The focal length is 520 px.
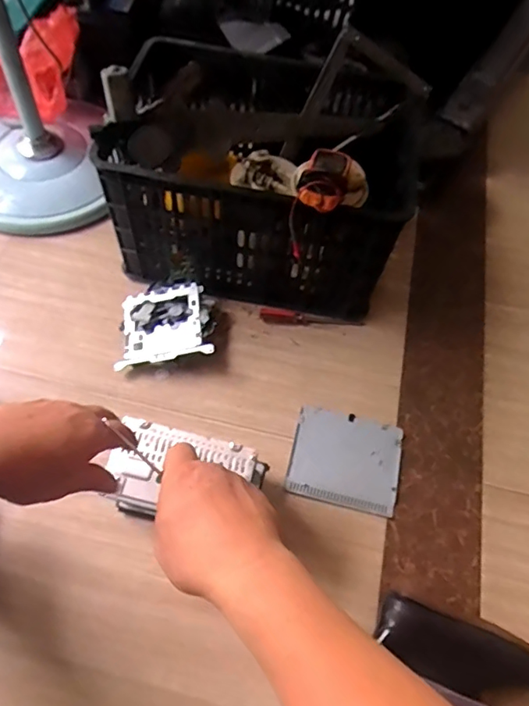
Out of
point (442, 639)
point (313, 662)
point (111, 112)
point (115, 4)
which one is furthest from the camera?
point (115, 4)

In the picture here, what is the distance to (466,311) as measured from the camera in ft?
3.484

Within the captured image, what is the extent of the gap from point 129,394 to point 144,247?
28.6 cm

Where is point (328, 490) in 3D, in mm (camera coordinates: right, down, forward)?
(103, 223, 852)

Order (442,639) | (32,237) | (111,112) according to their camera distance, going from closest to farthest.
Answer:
(442,639) → (111,112) → (32,237)

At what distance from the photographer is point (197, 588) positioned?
0.320 meters

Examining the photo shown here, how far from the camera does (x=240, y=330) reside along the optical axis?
3.287 feet

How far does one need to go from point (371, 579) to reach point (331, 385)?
1.077 feet

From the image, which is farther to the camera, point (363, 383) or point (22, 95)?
point (22, 95)

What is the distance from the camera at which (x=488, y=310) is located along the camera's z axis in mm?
1064

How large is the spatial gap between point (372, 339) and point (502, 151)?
0.690m

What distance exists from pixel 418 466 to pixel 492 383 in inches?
9.32

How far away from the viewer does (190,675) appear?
2.362ft

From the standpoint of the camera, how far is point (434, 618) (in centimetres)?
71.4

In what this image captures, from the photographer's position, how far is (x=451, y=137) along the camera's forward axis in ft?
3.917

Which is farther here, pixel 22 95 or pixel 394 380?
pixel 22 95

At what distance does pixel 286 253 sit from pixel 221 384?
0.840 feet

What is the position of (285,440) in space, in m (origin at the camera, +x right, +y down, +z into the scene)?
(0.035, 0.147, 0.885)

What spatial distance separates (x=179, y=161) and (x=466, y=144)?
0.711 metres

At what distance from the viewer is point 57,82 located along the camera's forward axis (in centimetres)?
122.5

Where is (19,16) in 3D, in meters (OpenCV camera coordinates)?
(-0.537, -0.737, 1.147)

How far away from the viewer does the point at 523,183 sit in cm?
128.9

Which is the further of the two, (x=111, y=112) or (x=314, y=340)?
(x=314, y=340)
